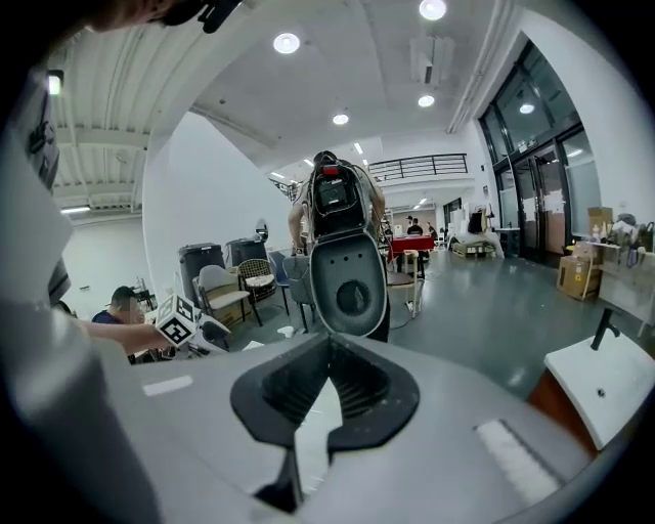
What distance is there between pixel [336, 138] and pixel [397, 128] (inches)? 100.0 inches.
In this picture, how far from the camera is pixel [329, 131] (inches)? 207.5 inches.
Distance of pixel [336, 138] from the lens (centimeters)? 561.1 centimeters.
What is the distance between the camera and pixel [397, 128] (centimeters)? 470.5 centimeters.
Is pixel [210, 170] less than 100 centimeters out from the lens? No.
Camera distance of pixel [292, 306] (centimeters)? 214.9 centimeters.
